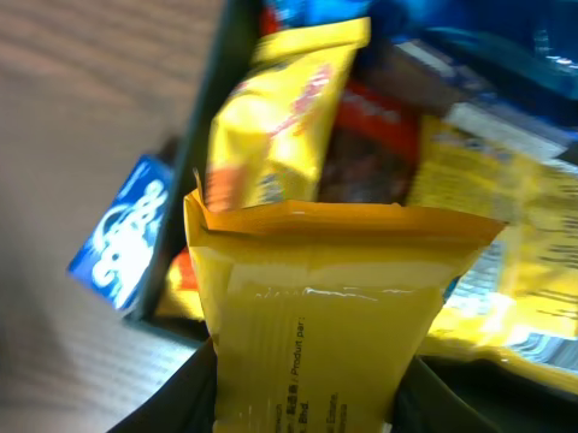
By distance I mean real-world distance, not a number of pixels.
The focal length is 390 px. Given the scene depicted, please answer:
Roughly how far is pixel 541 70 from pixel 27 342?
0.301 metres

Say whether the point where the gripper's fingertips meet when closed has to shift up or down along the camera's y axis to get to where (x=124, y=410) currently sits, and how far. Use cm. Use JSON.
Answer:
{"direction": "down", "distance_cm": 8.1}

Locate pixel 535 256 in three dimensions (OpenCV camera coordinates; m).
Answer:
(0.096, 0.016, 0.148)

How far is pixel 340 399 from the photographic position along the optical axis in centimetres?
7.3

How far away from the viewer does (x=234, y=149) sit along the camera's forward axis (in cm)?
13.6

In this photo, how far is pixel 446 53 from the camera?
0.475 ft

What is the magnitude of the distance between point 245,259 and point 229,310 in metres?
0.010

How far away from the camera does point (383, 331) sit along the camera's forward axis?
0.071 m

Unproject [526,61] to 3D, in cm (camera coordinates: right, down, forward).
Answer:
(9.3, -6.0, 14.8)

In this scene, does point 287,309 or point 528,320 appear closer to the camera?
point 287,309

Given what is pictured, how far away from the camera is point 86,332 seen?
0.764 ft

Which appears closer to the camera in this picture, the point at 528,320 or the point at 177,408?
the point at 177,408

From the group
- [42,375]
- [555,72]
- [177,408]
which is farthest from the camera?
[42,375]

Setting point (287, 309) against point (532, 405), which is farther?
point (532, 405)

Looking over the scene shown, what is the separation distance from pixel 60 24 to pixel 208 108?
148 mm

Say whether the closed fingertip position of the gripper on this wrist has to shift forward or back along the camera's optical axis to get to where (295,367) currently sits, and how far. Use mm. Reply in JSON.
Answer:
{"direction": "back", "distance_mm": 22}

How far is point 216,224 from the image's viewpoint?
0.259ft

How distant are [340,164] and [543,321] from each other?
100 mm

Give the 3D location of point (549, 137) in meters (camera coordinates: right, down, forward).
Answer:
(0.095, -0.029, 0.138)

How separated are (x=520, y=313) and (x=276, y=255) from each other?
12.2cm

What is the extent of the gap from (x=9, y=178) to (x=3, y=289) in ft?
0.218

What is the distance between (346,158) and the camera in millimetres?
165

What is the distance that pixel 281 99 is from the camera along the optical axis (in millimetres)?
137

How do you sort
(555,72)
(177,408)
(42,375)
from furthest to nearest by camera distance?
(42,375) > (555,72) > (177,408)

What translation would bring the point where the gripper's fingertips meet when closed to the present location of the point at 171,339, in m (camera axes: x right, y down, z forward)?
(-0.045, 0.010, 0.048)

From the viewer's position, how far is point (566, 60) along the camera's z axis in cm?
14.2

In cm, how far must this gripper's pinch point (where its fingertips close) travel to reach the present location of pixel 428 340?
9.3
